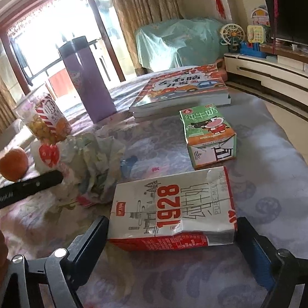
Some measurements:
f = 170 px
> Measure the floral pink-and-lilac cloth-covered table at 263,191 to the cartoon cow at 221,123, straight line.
~8.1cm
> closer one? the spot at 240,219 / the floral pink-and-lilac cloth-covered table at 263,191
the spot at 240,219
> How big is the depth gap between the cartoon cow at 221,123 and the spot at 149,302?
~7.8cm
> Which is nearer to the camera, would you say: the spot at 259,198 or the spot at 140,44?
the spot at 259,198
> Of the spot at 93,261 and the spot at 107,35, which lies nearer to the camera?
the spot at 93,261
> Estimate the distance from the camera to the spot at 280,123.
~85.9cm
